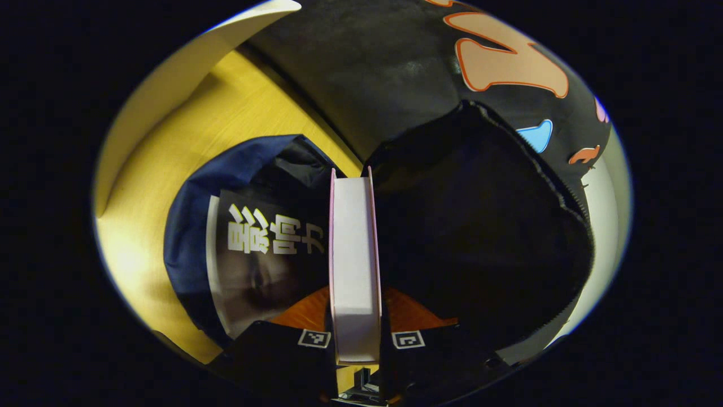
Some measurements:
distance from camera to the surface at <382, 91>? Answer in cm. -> 26.1 cm
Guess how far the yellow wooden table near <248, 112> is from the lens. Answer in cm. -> 20.0 cm
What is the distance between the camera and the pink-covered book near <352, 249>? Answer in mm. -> 123 mm
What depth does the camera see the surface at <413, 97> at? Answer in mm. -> 264 mm
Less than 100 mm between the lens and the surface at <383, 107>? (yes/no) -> no
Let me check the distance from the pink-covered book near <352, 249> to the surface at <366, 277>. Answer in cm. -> 2.4 cm
